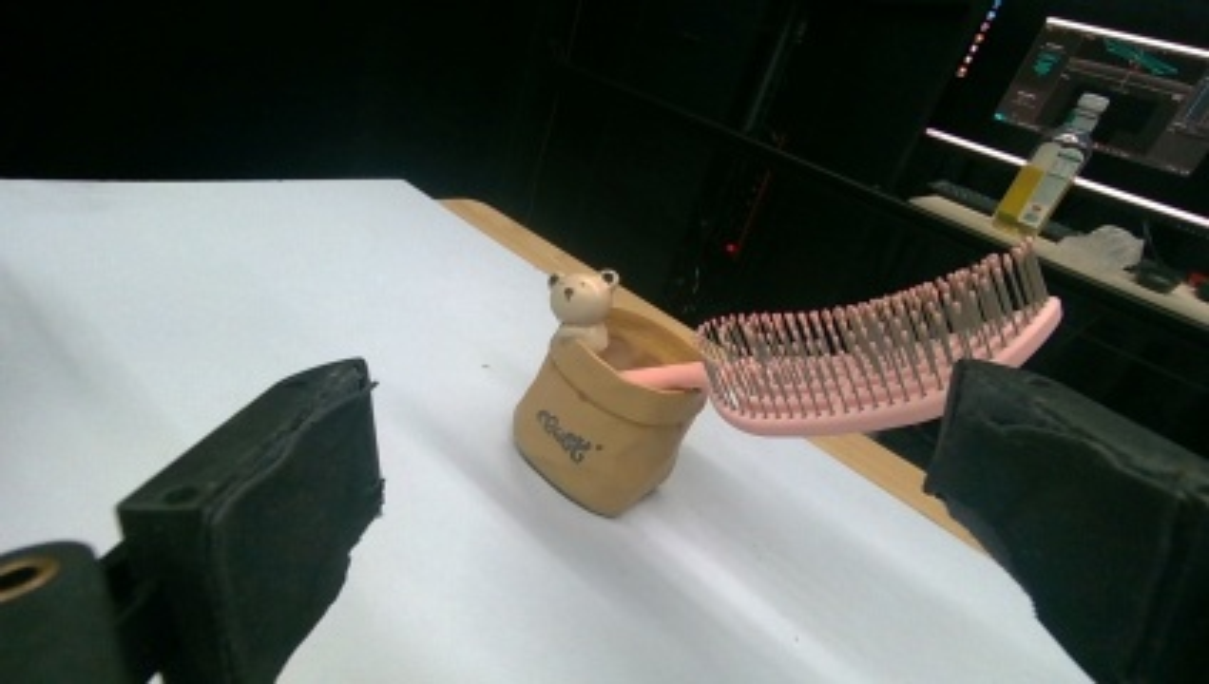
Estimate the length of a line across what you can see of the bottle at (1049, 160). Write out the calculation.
Actual size ~ 7.6 cm
Edge pixels: (1035, 150), (1073, 176)
Size in the image = sqrt((1073 - 1035)**2 + (176 - 150)**2) = 46 px
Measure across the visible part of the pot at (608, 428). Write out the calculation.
Actual size ~ 10.1 cm
Edge pixels: (584, 505), (633, 311)
Size in the image = sqrt((633 - 584)**2 + (505 - 311)**2) = 200 px
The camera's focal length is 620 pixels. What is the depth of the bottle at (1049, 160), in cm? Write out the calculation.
Distance = focal length * actual size / size in the image = 620 * 7.6 / 46 = 102.4 cm
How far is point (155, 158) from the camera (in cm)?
103.7
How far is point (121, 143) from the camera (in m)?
0.994
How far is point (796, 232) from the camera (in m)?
1.814
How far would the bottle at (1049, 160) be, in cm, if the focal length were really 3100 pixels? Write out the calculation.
Distance = focal length * actual size / size in the image = 3100 * 7.6 / 46 = 512.2 cm
